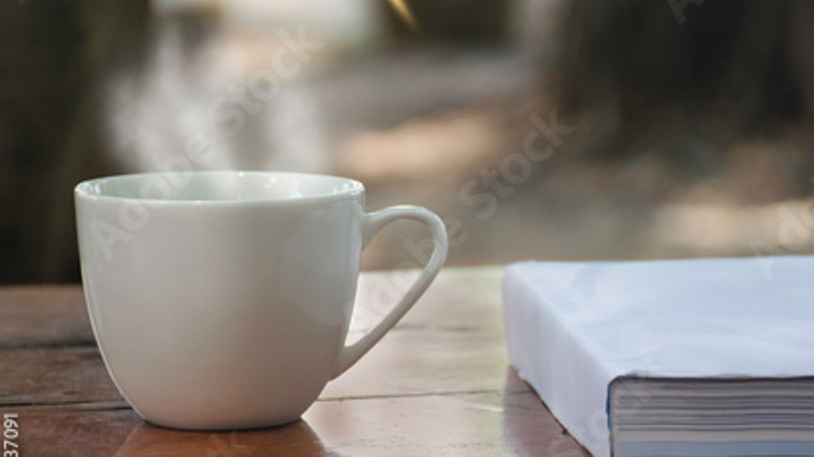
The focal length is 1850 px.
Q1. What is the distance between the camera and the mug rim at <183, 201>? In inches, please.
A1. 20.9

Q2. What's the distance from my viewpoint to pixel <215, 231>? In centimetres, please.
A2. 52.9

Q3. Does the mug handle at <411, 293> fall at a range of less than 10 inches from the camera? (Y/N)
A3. N

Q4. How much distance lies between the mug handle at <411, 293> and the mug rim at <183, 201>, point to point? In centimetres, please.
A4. 8.1

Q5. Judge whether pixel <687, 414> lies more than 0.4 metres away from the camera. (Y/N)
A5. Y

